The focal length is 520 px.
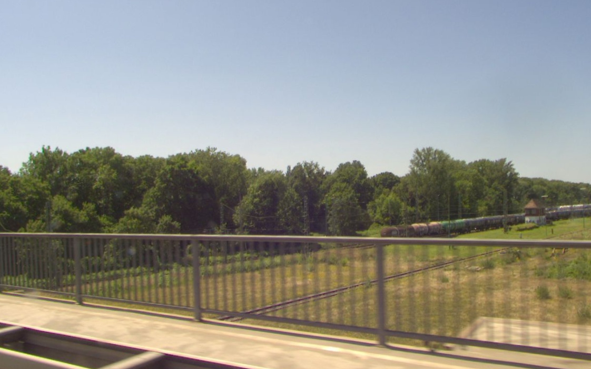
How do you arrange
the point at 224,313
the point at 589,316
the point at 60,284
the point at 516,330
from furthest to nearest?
the point at 224,313 → the point at 589,316 → the point at 516,330 → the point at 60,284

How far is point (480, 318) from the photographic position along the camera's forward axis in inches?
1667

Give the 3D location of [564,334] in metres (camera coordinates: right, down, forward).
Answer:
(19.80, 10.63, 37.72)

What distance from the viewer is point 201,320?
46.0 meters

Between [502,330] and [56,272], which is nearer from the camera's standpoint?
[56,272]

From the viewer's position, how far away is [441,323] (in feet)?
136

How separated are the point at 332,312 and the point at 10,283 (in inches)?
1539

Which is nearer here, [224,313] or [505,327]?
[505,327]

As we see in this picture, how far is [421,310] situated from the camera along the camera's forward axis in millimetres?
46547

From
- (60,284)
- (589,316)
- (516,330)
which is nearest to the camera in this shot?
(60,284)

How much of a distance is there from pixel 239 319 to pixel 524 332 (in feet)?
75.2

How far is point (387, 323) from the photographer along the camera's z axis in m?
41.3

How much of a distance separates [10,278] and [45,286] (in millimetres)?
1098

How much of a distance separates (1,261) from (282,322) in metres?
35.9

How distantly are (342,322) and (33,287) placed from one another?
36354mm

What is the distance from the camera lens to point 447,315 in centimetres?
4426

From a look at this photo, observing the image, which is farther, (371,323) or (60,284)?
(371,323)

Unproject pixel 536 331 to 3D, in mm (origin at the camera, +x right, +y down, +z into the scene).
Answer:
(17807, 10484, 37834)

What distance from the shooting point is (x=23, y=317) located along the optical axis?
6492 millimetres

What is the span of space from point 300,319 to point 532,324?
60.2 feet

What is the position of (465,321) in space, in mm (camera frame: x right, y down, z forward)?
(13893, 10760, 41715)

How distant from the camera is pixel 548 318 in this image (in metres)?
41.8

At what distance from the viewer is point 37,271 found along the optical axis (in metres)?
7.94
